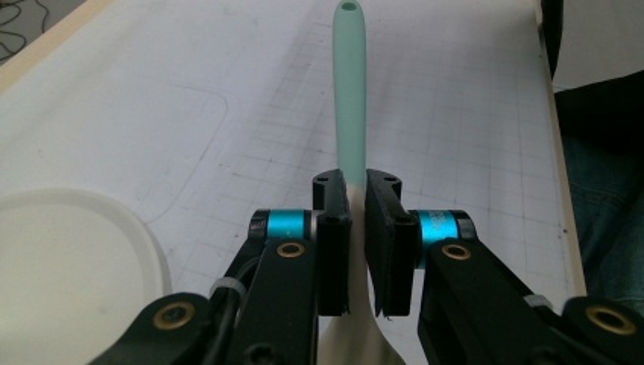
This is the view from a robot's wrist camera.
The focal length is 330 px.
In this photo, of the spot at pixel (544, 277) and the spot at pixel (184, 210), the one closer to the camera is the spot at pixel (544, 277).
Seen from the camera, of the mint green spatula seen at (348, 92) and the spot at pixel (517, 245) the further one is the spot at pixel (517, 245).
From the lens, the spot at pixel (568, 230) is about 22.5 cm away.
The depth at the spot at pixel (183, 148) is 27.2 cm.
Of the spot at pixel (331, 187) and the spot at pixel (76, 79), the more remote from the camera is the spot at pixel (76, 79).
